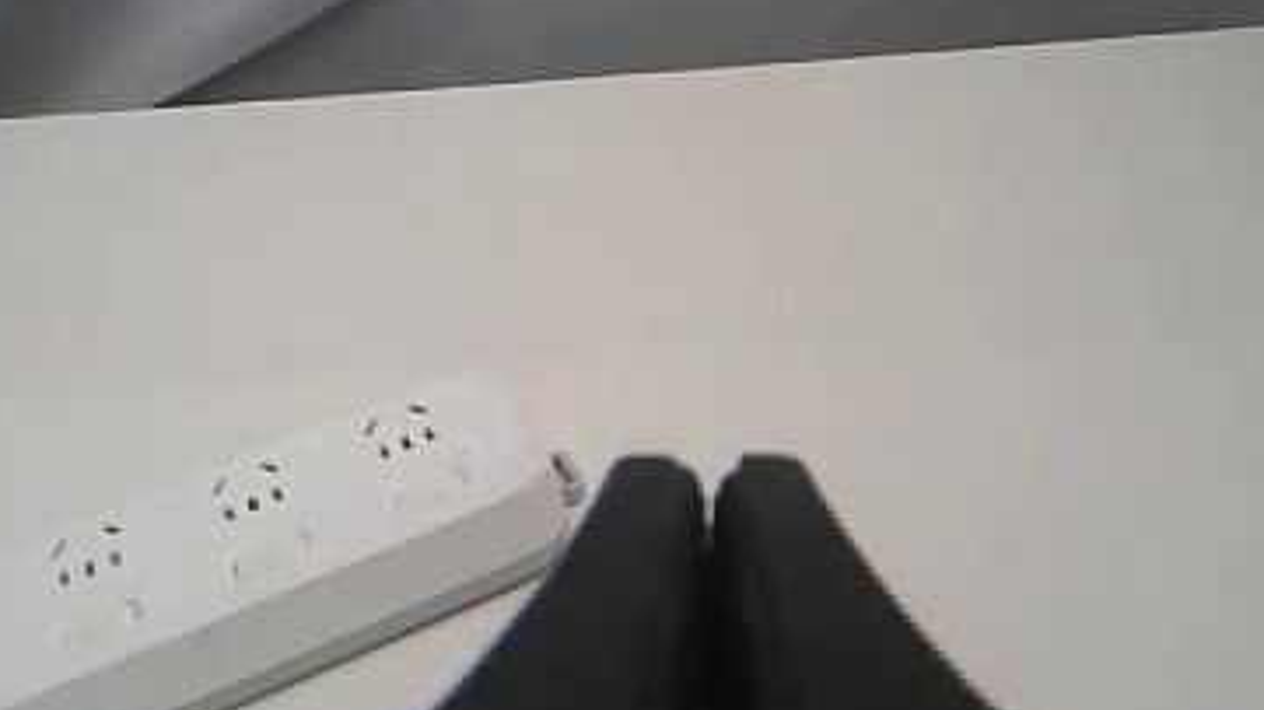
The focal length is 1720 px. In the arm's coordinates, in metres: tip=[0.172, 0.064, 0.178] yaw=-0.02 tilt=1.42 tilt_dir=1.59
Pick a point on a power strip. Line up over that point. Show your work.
Power strip: pixel (57, 648)
Going straight down, the gripper lands: below the picture
Error right in the picture: about -0.190 m
Error up in the picture: about 0.224 m
Picture right, in the arm's axes = (cos(yaw), sin(yaw)) = (cos(-0.02), sin(-0.02)) = (1.000, -0.020)
Picture up, in the arm's axes = (-sin(yaw), cos(yaw)) = (0.020, 1.000)
Move = error right * picture right + error up * picture up = -0.190 * (1.000, -0.020) + 0.224 * (0.020, 1.000) = (-0.186, 0.228) m
Goal = tip + move = (0.172, 0.064) + (-0.186, 0.228) = (-0.014, 0.292) m
Distance to move = sqrt((-0.186)^2 + 0.228^2) = 0.294 m
Lined up already (within 0.02 m)? 0.294 >= 0.02, so no
